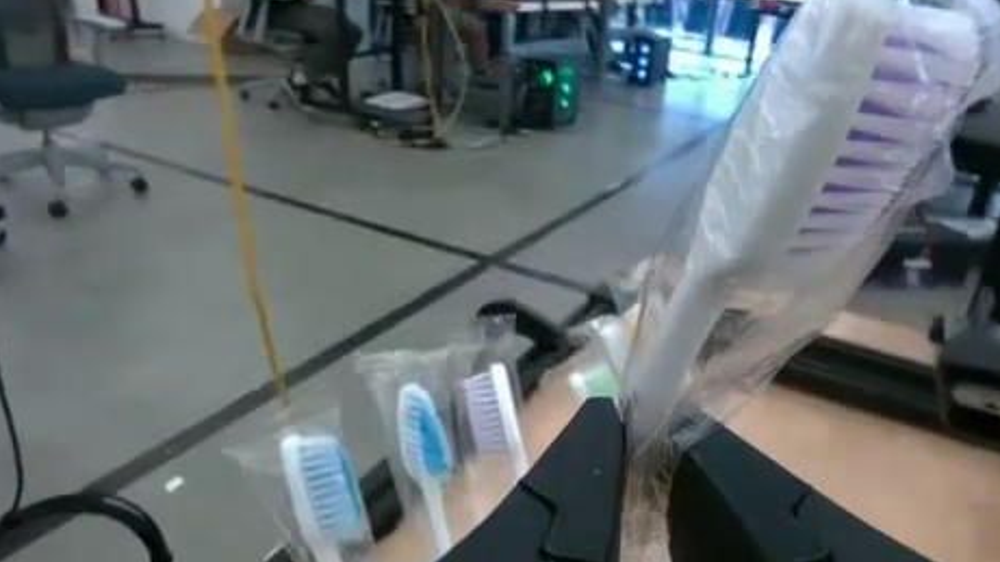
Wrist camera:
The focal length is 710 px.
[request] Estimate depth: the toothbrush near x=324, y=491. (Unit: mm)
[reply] ~185 mm
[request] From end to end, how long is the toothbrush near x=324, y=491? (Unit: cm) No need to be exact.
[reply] ~3 cm
